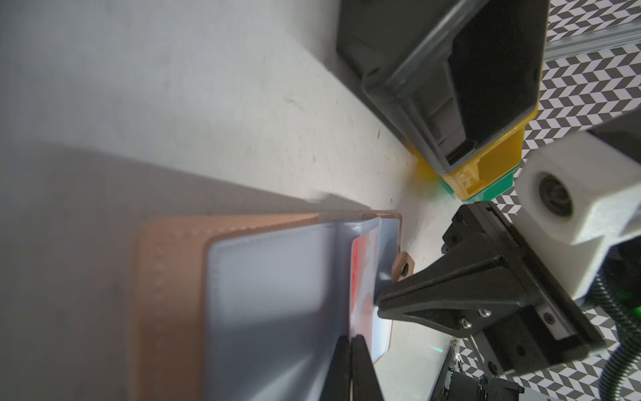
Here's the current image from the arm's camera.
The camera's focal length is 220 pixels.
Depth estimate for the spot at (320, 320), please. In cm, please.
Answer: 10.4
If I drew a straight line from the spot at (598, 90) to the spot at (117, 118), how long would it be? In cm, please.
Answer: 97.1
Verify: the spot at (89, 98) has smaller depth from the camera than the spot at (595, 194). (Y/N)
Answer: Y
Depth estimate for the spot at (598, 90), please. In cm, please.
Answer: 59.8
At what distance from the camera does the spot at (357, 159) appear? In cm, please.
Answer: 11.2
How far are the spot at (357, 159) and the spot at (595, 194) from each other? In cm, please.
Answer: 9.0
